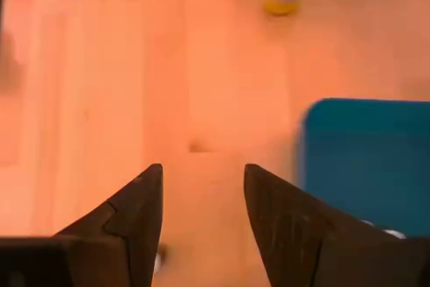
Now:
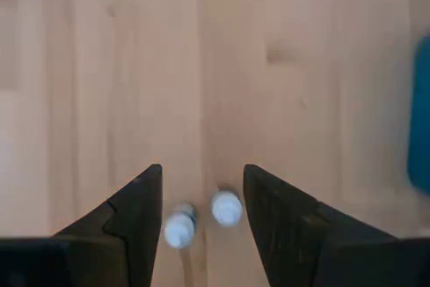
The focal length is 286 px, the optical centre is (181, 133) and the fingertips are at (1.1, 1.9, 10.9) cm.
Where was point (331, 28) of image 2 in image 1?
[237, 127]
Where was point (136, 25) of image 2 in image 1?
[102, 124]
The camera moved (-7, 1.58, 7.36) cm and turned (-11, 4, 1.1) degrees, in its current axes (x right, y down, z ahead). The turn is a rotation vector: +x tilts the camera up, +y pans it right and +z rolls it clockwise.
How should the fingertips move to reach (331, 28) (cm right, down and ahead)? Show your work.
In image 1: (237, 127)
Lens distortion: small
With the camera's turn undone = (237, 127) rotated by (11, -4, -1.1) degrees = (217, 71)
Parallax in x = 217 - 331 = -114 px
Pixels from centre = 217 - 181 = 36 px
Depth = (focal length * move right - pixels from centre * move ahead) / parallax = (286 * (-7) - 36 * 7.36) / (-114) = (-2002 - 264.96) / (-114) = -2266.96 / (-114) = 19.9 cm
Right of the camera = (x - centre x) * depth / focal length = (331 - 181) * 19.9 / 286 = 10.4 cm
Down from the camera = (y - centre y) * depth / focal length = (28 - 133) * 19.9 / 286 = -7.3 cm
From the fingertips = (right, down, depth) - fingertips = (10.4, -7.3, 19.9) - (1.1, 1.9, 10.9) = (9.3, -9.2, 9.0) cm
Between the fingers? no
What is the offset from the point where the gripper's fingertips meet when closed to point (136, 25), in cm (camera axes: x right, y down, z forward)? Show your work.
In image 1: (102, 124)
Lens distortion: small
With the camera's turn undone = (102, 124) rotated by (11, -4, -1.1) degrees = (77, 69)
Parallax in x = 77 - 136 = -59 px
Pixels from centre = 77 - 181 = -104 px
Depth = (focal length * move right - pixels from centre * move ahead) / parallax = (286 * (-7) - (-104) * 7.36) / (-59) = (-2002 - (-765.44)) / (-59) = -1236.56 / (-59) = 21.0 cm
Right of the camera = (x - centre x) * depth / focal length = (136 - 181) * 21.0 / 286 = -3.3 cm
Down from the camera = (y - centre y) * depth / focal length = (25 - 133) * 21.0 / 286 = -7.9 cm
From the fingertips = (right, down, depth) - fingertips = (-3.3, -7.9, 21.0) - (1.1, 1.9, 10.9) = (-4.4, -9.8, 10.1) cm
Between the fingers? no
